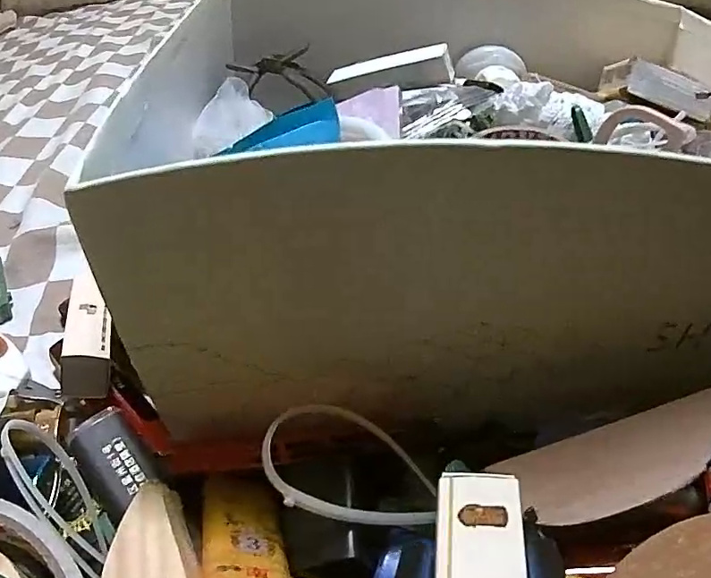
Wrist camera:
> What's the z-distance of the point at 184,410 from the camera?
15.2 cm
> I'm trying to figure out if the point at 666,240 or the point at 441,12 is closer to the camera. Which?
the point at 666,240
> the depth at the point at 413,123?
19.1 cm
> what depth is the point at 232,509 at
13.7 cm
